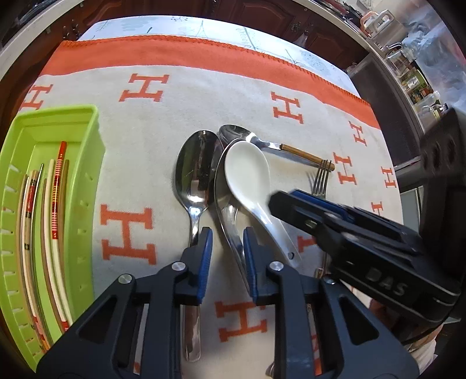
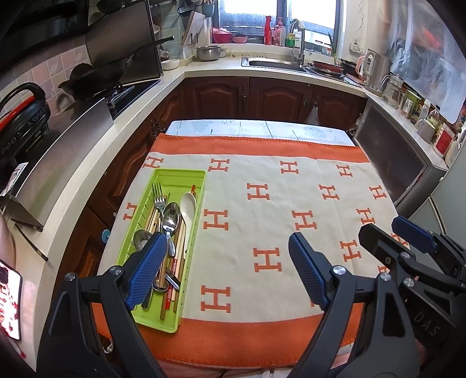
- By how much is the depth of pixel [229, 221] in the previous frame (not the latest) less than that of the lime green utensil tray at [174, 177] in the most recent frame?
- 9.1 in.
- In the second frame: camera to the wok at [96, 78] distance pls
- ~17.5 in.
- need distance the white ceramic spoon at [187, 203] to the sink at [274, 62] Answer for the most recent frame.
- ~46.6 in.
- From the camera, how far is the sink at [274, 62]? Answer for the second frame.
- ~40.1 in.
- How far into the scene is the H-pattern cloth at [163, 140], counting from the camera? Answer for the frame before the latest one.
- ~5.9 in.
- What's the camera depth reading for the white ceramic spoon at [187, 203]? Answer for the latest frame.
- ~12.9 in.
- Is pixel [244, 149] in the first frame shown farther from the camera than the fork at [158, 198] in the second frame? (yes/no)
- No.
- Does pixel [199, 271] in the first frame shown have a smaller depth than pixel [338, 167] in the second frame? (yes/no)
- Yes.
